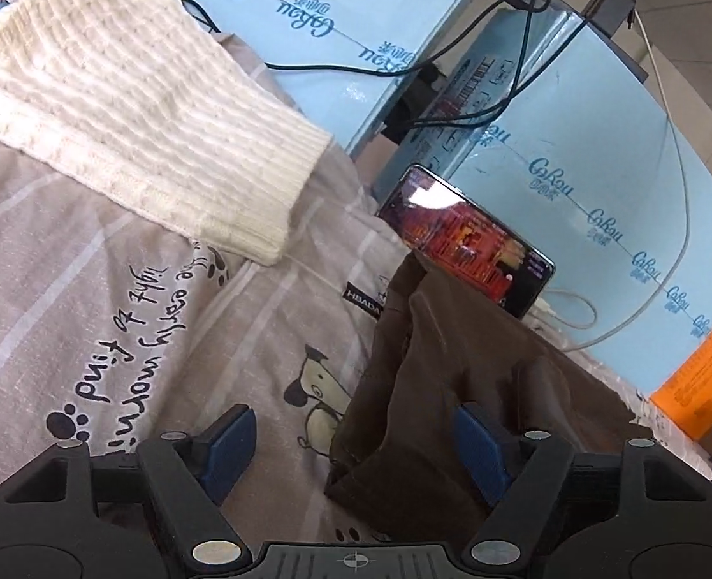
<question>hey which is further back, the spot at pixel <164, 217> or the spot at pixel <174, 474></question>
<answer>The spot at pixel <164, 217></answer>
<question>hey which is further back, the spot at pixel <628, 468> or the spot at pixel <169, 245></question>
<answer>The spot at pixel <169, 245></answer>
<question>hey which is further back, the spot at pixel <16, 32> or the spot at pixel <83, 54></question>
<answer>The spot at pixel <83, 54></answer>
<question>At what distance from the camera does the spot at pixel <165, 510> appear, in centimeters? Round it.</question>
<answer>7 centimeters</answer>
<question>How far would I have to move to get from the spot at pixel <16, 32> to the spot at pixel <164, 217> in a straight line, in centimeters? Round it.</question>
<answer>16 centimeters</answer>
